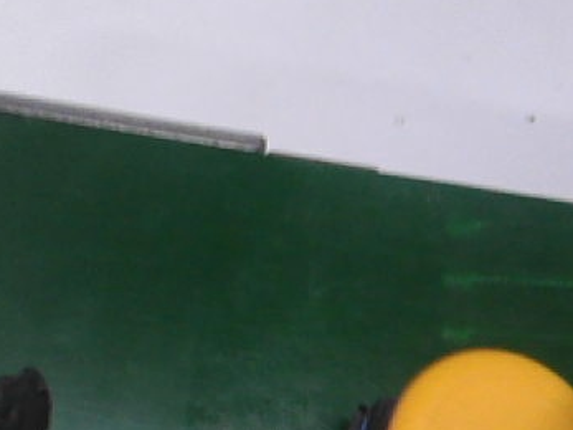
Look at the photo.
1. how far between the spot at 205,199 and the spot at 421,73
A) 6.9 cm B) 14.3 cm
B)
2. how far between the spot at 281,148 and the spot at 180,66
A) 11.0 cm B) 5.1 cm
B)
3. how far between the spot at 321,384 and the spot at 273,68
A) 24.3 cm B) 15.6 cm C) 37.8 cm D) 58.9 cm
B)
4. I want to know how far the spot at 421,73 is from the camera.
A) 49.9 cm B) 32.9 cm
B)
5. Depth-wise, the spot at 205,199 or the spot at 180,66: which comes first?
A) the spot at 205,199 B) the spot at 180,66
A)
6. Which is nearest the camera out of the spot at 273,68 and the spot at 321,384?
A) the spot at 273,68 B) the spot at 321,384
B)
